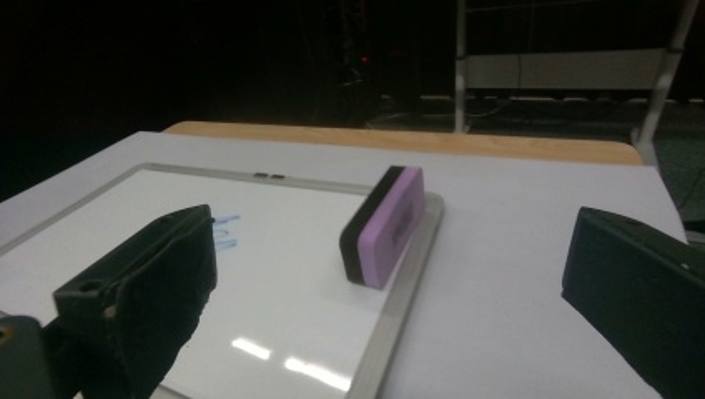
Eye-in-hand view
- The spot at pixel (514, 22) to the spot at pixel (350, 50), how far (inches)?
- 32.3 in.
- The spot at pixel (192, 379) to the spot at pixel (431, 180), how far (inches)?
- 11.6 in.
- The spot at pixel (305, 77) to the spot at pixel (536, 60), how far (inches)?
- 40.0 in.
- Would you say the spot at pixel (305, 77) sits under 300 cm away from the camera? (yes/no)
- Yes.
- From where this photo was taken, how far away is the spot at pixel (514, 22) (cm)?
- 169.1 cm.
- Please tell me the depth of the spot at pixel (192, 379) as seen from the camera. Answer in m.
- 0.239 m.
